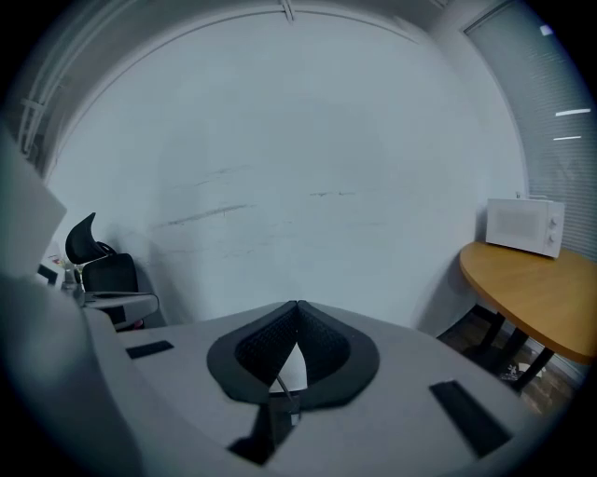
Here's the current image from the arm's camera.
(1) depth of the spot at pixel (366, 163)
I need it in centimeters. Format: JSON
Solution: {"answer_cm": 38.4}
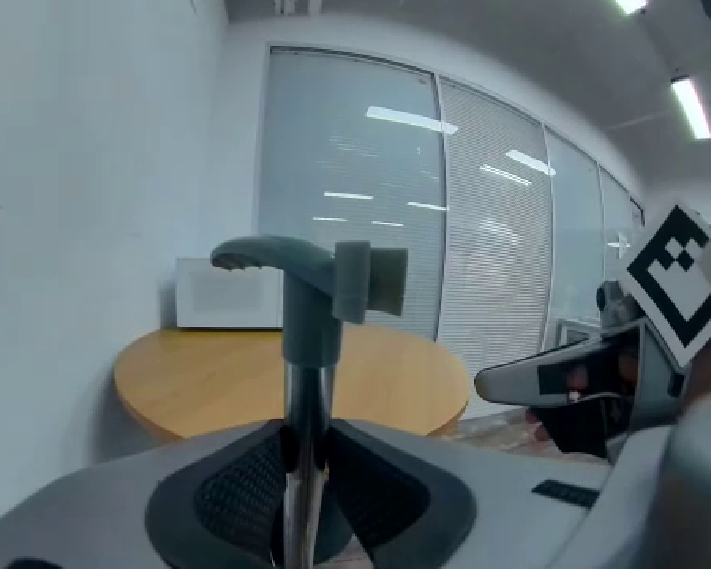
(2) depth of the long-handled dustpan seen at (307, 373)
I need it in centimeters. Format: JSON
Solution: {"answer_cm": 7.8}
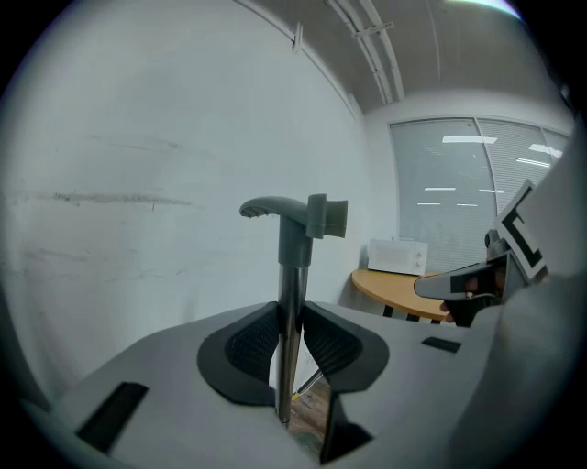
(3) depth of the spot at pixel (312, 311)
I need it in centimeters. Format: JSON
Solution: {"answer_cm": 9.3}
